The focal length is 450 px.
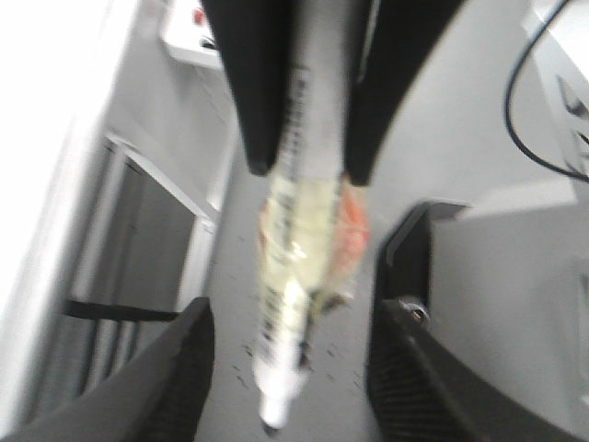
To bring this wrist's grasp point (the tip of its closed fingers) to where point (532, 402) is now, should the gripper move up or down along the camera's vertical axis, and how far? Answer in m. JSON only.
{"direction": "down", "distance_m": 0.203}

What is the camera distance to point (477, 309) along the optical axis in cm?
68.7

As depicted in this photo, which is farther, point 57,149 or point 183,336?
point 57,149

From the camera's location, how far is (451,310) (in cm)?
76.2

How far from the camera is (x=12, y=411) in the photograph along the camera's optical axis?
23.9cm

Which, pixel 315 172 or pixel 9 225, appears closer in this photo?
pixel 315 172

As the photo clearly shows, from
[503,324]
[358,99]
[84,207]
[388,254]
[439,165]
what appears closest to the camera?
[358,99]

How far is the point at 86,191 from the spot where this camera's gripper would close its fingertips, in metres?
0.206

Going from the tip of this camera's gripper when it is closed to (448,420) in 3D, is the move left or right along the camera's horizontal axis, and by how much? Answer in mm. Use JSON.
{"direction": "right", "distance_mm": 24}

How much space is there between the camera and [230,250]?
1.074 metres

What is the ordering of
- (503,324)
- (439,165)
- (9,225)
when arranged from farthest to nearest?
(439,165) > (503,324) > (9,225)

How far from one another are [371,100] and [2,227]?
0.230 metres

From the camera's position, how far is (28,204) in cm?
24.8

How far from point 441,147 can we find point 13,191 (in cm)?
102.7

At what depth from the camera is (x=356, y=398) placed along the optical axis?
97.5 centimetres

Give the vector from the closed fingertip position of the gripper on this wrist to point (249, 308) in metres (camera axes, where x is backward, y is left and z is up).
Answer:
(-0.921, 0.103, -0.207)

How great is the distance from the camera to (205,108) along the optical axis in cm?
58.3

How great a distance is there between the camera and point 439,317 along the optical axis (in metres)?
0.804

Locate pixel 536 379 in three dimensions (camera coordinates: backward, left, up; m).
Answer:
(-0.542, -0.285, -0.209)

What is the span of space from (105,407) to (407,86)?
0.070 m

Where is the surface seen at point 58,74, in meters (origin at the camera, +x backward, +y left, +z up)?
(-0.260, 0.134, 0.073)

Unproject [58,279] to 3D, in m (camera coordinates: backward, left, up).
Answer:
(-0.258, 0.133, -0.043)

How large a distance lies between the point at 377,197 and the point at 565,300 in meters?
0.603

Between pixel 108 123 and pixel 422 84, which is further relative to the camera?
pixel 422 84

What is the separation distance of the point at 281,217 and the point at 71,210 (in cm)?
20.3

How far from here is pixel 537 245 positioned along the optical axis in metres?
0.579

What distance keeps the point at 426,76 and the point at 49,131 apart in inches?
42.42
